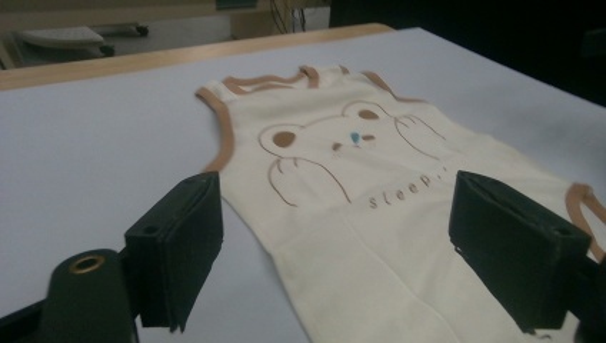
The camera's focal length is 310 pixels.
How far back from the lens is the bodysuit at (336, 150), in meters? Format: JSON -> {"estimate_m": 0.296}
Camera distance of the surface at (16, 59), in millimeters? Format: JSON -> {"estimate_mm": 1159}
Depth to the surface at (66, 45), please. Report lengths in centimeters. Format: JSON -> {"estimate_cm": 145.2}
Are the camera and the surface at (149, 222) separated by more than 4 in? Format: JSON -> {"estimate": false}
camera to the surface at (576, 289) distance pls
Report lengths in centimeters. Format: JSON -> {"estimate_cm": 6.4}
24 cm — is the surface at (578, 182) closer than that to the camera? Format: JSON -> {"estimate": false}
